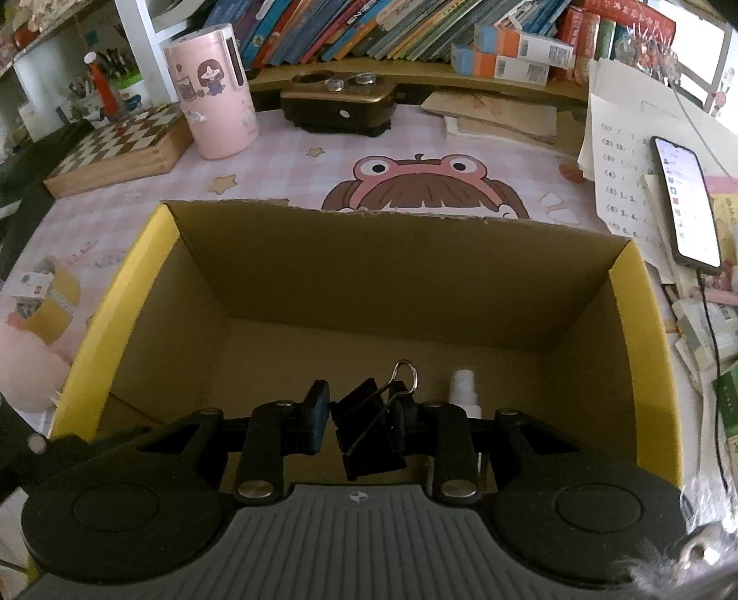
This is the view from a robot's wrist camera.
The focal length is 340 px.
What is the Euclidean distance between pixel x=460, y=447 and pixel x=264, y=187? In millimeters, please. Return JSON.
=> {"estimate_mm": 339}
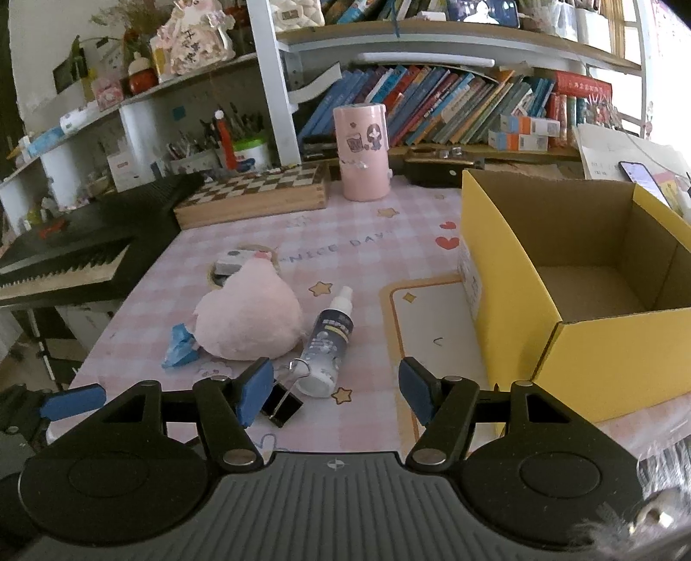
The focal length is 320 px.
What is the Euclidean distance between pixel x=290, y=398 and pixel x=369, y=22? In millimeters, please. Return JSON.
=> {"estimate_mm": 658}
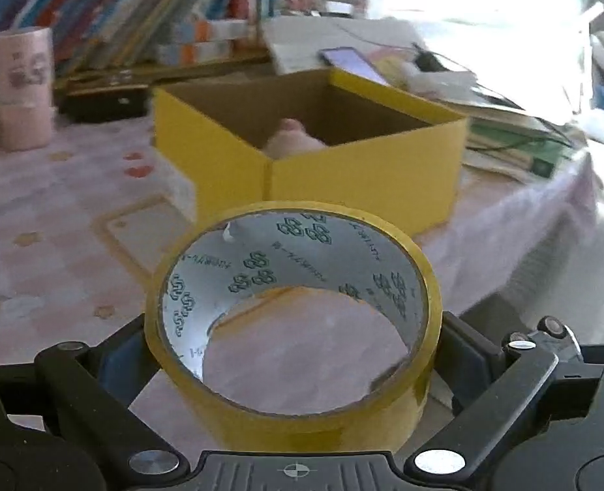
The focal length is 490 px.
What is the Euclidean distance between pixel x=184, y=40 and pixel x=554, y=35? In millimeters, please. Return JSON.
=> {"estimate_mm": 2148}
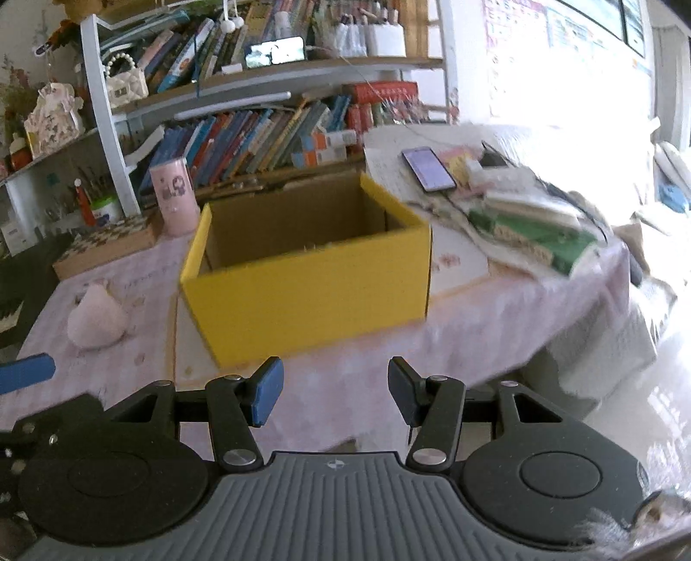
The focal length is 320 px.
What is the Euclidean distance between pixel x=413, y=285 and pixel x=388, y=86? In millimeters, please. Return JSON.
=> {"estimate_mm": 819}
